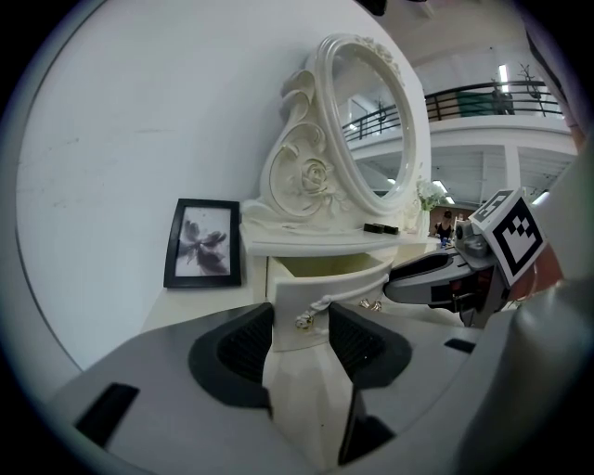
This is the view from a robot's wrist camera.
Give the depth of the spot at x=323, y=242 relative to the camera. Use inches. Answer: That's 5.7 in.
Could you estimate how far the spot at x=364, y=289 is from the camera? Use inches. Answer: That's 4.4 in.
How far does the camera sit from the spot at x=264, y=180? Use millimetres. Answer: Around 219 mm.
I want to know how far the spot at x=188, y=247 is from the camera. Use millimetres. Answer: Around 182 mm.
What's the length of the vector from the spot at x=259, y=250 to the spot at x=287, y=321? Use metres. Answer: 0.062 m
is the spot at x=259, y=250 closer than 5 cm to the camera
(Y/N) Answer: N
